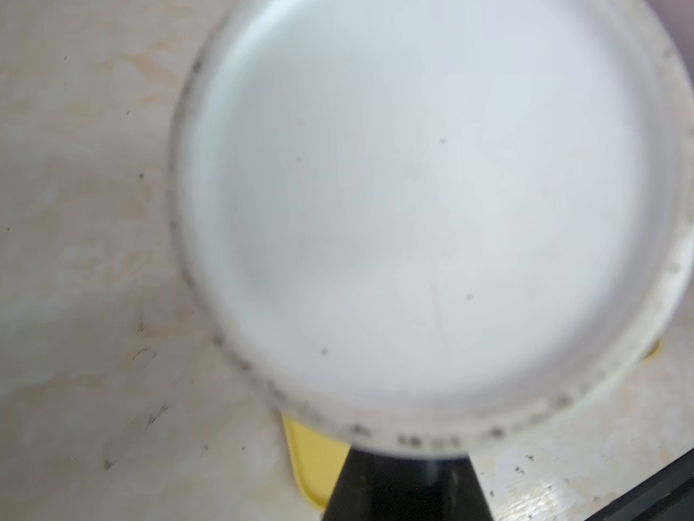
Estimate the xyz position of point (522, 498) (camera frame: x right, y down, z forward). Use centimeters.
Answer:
(14.7, 18.4, 29.0)

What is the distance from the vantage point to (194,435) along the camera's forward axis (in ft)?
0.961

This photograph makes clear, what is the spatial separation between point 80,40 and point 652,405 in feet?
2.247

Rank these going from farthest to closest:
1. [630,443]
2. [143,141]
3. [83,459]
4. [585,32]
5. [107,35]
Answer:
1. [107,35]
2. [143,141]
3. [630,443]
4. [83,459]
5. [585,32]

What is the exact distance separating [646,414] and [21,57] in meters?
0.697

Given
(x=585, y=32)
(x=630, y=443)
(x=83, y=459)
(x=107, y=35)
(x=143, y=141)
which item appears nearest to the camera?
(x=585, y=32)

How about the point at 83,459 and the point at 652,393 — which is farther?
the point at 652,393

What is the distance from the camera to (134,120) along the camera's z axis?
15.38 inches

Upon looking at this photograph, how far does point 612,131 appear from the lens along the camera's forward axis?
0.050 metres

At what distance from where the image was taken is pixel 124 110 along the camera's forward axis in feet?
1.290

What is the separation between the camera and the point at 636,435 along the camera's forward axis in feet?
1.034

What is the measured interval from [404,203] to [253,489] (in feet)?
0.947

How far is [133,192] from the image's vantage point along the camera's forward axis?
36.2 centimetres

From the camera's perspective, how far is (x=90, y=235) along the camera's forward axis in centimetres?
34.3

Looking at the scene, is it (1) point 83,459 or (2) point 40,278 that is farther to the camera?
(2) point 40,278

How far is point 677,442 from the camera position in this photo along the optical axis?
12.42 inches

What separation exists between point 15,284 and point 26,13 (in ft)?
0.945

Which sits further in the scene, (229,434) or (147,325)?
(147,325)

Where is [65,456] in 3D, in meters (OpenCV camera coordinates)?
(-0.186, 0.124, 0.284)

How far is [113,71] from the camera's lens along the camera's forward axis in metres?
0.410

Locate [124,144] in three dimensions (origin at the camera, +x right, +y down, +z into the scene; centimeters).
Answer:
(-20.6, -10.4, 37.9)

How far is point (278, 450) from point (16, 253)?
254 millimetres

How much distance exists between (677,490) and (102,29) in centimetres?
72.1
